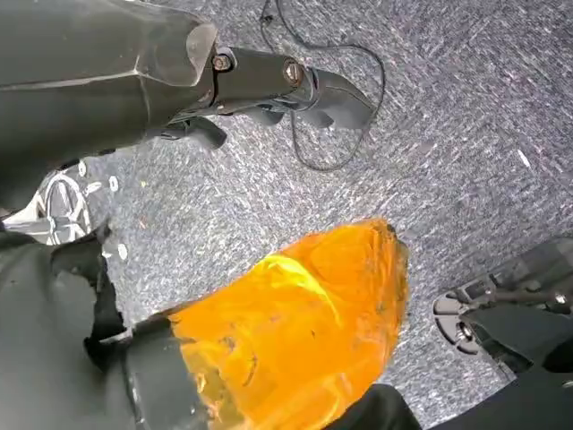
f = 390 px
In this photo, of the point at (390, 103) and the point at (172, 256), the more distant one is the point at (172, 256).
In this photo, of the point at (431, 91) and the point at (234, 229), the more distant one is the point at (234, 229).
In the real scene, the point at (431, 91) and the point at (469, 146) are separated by 9.8 cm, point to point.
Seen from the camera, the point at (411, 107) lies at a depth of 58.6 cm.
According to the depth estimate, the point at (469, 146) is 54.4 cm from the camera.
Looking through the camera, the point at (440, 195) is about 57.7 cm away.
